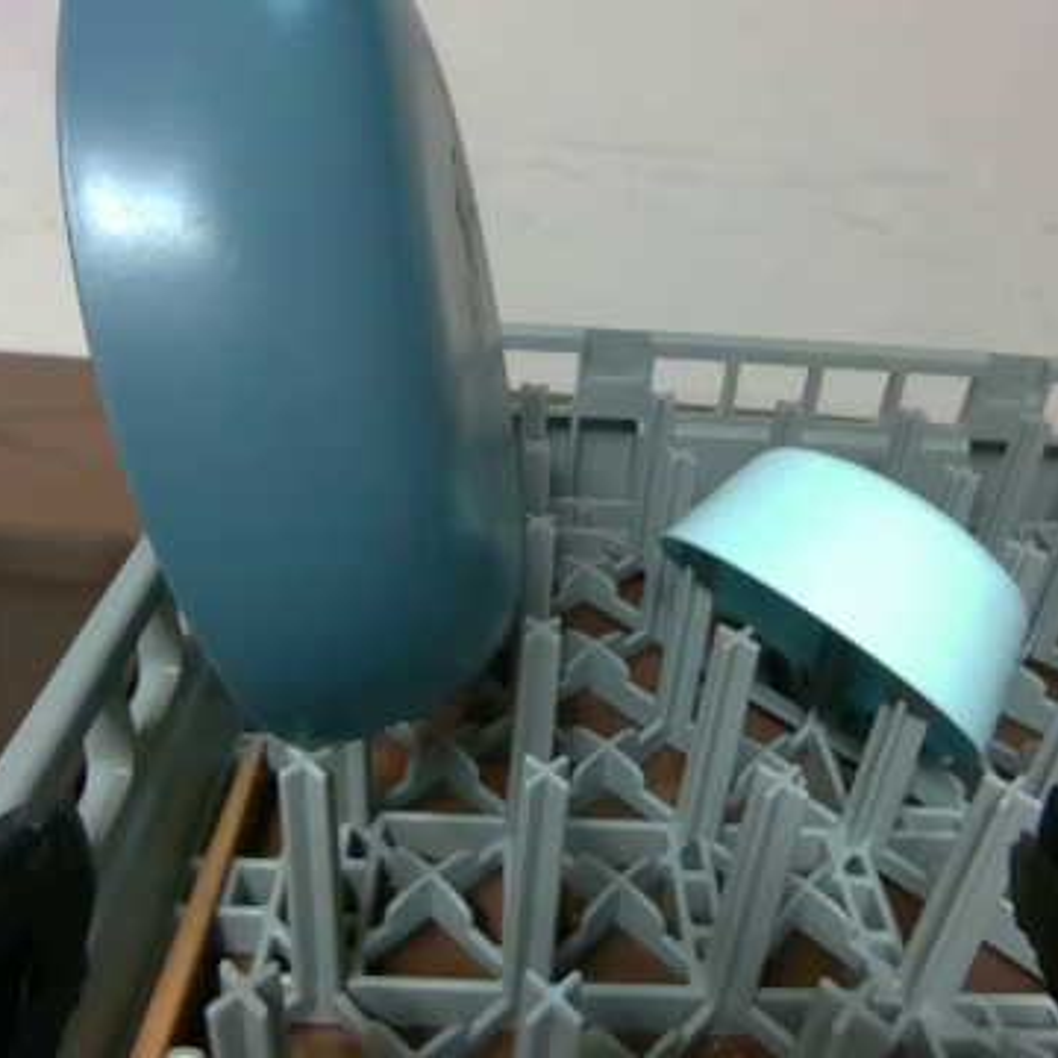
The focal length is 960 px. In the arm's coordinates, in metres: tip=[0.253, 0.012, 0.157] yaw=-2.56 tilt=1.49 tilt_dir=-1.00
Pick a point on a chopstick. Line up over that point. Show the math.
Chopstick: at (213, 886)
Where the gripper would land: below the image
Offset right in the image ~ -0.085 m
Offset up in the image ~ 0.115 m
Image right, in the arm's axes = (cos(yaw), sin(yaw)) = (cos(-2.56), sin(-2.56)) = (-0.836, -0.549)
Image up, in the arm's axes = (-sin(yaw), cos(yaw)) = (0.549, -0.836)
Move = offset right * image right + offset up * image up = -0.085 * (-0.836, -0.549) + 0.115 * (0.549, -0.836) = (0.134, -0.049) m
New position = tip + move = (0.253, 0.012) + (0.134, -0.049) = (0.387, -0.037) m
Length of the move = sqrt(0.134**2 + (-0.049)**2) = 0.143 m
Lined up to begin with (within 0.02 m)? 0.143 >= 0.02, so no
